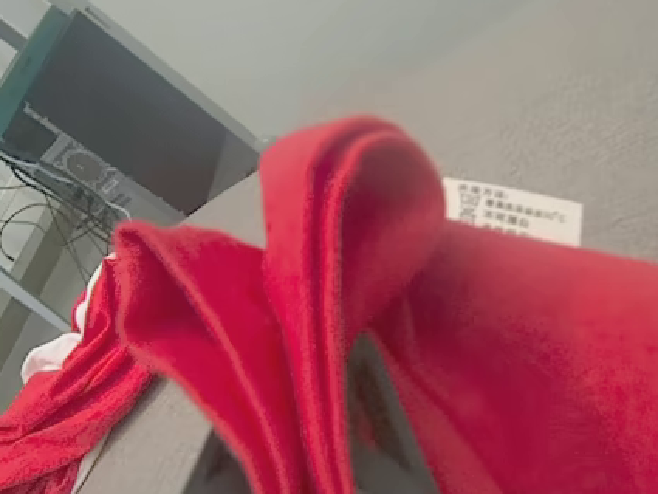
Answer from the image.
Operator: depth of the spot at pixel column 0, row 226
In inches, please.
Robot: Roughly 85.3 in from the viewpoint.
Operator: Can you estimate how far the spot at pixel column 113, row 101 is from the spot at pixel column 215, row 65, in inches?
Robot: Somewhere around 37.0 in.
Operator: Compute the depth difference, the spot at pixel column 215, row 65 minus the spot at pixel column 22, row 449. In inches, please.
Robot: It's 19.0 in deeper.
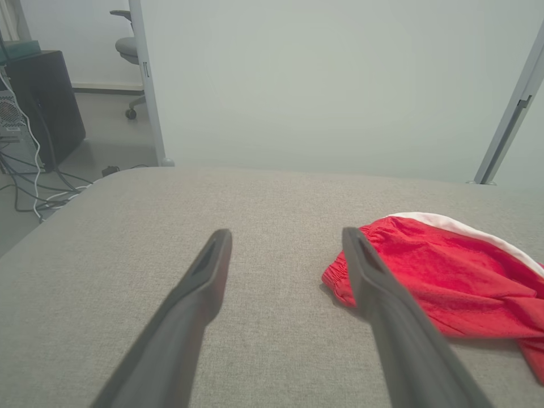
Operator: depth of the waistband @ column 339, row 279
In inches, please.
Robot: Roughly 10.2 in from the viewpoint.
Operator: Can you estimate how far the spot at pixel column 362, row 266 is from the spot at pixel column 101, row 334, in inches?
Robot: Somewhere around 10.3 in.
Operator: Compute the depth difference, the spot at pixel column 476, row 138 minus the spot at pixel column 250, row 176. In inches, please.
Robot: It's 9.6 in deeper.
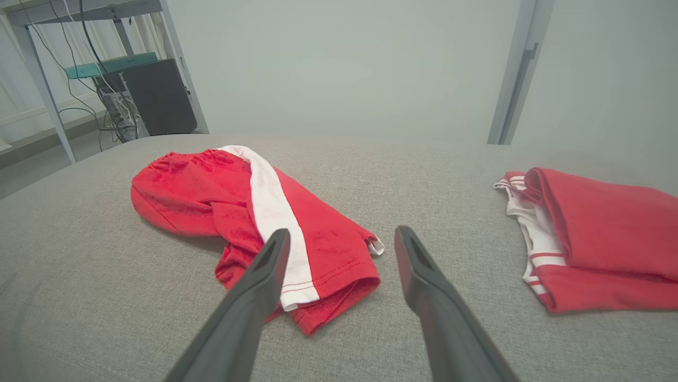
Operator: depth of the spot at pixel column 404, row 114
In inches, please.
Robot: Roughly 30.2 in from the viewpoint.
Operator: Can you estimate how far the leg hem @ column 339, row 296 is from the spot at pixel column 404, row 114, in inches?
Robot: Somewhere around 27.3 in.
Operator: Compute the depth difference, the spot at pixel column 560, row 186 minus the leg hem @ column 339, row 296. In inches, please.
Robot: It's 1.3 in deeper.
